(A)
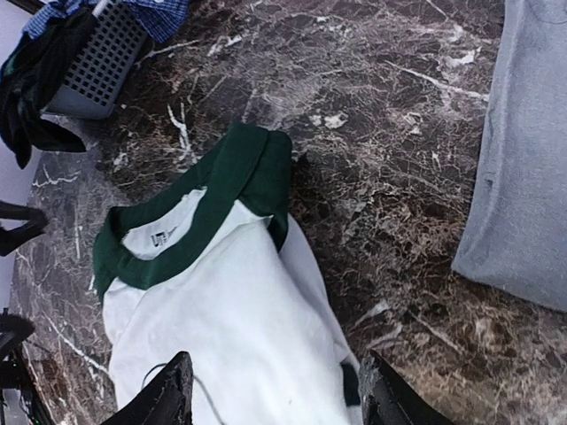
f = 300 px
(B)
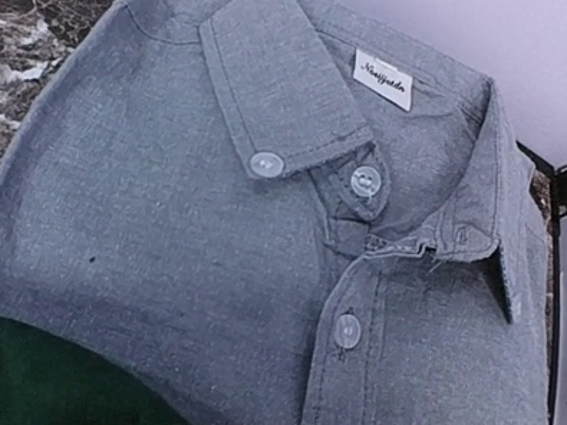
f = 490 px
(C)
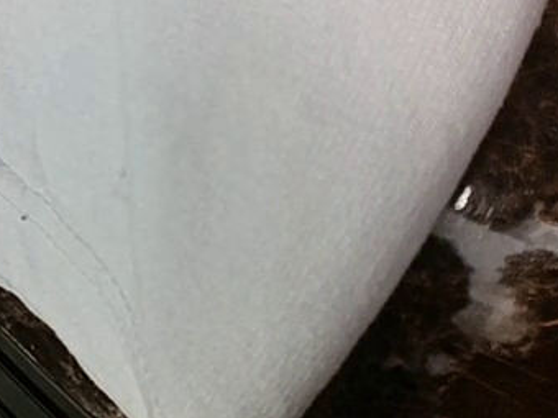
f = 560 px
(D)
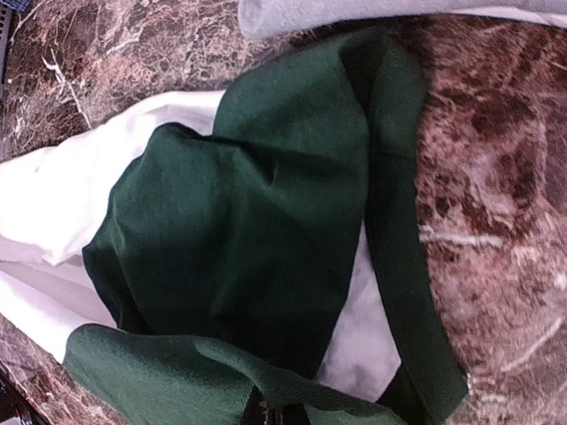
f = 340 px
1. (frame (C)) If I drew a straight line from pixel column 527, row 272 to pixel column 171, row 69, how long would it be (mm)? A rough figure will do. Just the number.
54
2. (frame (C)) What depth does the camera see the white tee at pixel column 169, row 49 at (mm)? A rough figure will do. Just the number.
69
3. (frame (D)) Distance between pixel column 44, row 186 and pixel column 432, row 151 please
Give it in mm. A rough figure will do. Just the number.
319
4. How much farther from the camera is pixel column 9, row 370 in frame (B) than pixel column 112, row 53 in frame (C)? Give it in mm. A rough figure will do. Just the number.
44
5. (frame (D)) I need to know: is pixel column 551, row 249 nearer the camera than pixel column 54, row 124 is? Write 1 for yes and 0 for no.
1
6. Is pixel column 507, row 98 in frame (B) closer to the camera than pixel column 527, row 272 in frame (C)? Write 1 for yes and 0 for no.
0
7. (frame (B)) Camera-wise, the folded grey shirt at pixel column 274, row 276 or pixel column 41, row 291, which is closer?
pixel column 41, row 291
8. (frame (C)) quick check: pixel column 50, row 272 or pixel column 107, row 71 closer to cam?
pixel column 107, row 71
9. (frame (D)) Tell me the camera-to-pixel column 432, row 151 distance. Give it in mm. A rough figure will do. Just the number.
151
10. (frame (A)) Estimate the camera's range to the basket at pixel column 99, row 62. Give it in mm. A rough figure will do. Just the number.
312
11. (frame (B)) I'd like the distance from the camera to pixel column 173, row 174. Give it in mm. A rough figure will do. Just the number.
173
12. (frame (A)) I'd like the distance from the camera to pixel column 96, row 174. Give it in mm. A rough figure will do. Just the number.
357
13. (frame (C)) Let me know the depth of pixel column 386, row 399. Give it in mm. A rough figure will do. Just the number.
89
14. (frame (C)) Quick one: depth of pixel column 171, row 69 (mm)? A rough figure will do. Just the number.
70
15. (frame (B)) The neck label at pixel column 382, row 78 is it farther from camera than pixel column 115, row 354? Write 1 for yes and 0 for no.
1
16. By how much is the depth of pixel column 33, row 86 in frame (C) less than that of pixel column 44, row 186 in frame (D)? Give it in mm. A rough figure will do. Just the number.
180
